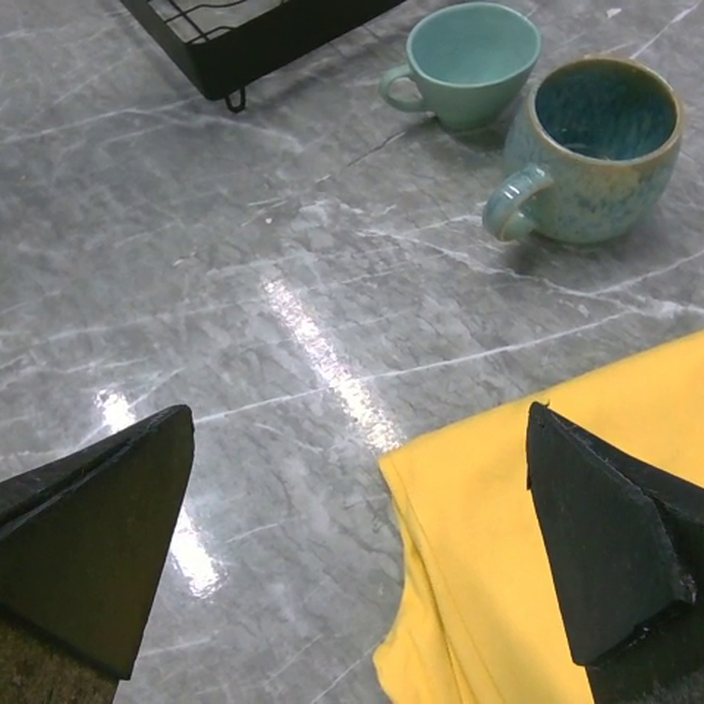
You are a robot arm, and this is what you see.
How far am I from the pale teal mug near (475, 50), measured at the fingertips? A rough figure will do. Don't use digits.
fifteen inches

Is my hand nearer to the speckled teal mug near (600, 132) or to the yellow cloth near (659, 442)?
the yellow cloth

